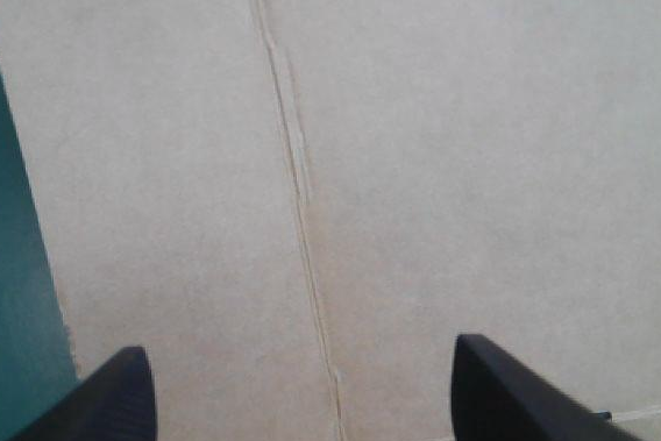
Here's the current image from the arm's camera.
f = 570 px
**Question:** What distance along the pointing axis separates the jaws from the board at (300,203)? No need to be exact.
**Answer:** Still 14 centimeters.

